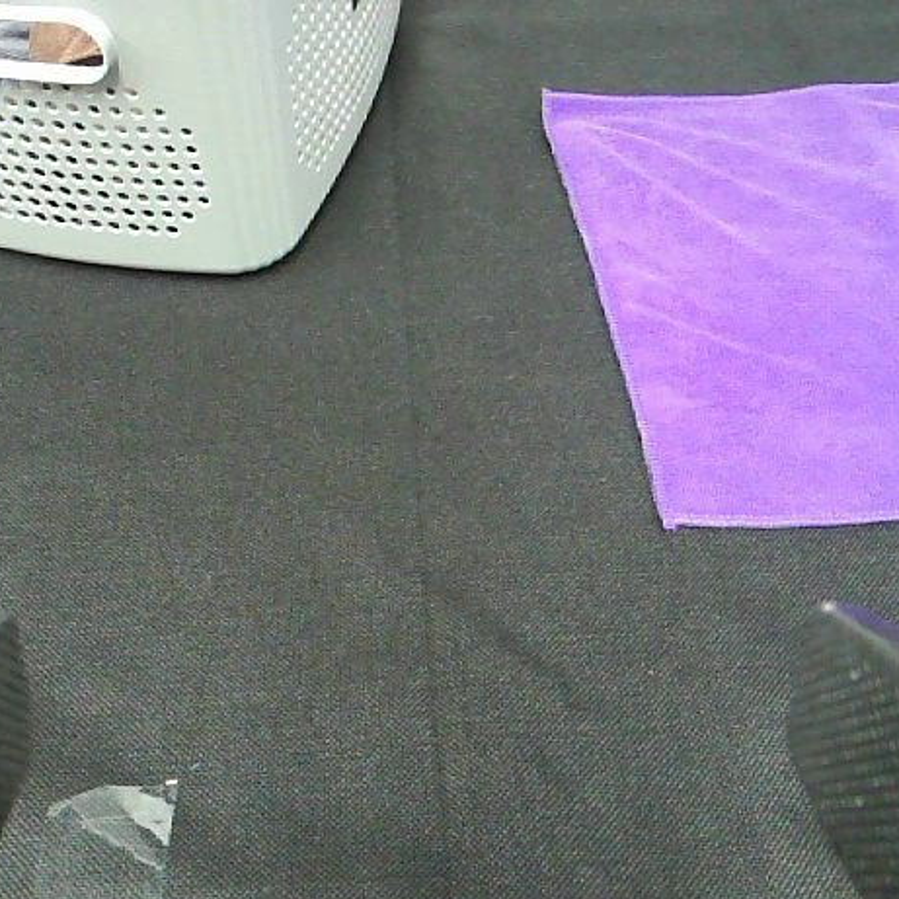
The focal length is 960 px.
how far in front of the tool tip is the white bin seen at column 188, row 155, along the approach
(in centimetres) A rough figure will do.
37 cm.
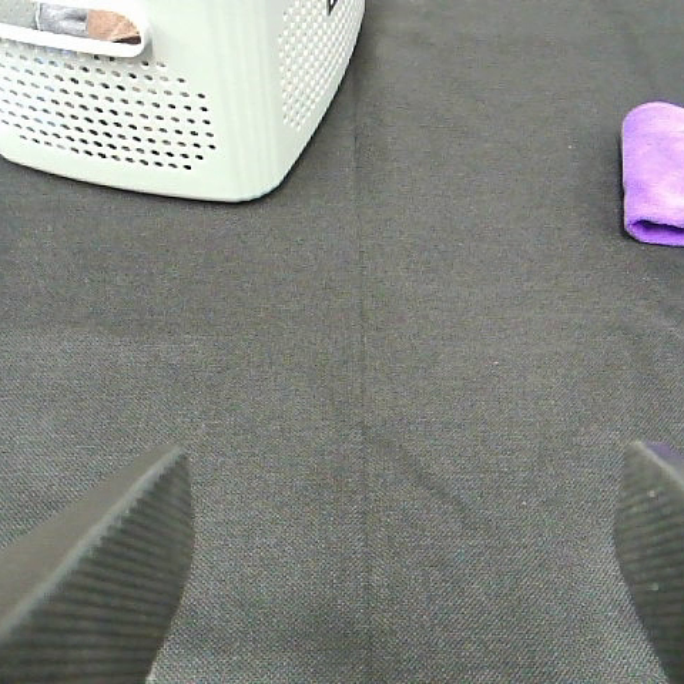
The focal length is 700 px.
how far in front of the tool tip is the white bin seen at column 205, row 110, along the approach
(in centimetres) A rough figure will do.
37 cm.
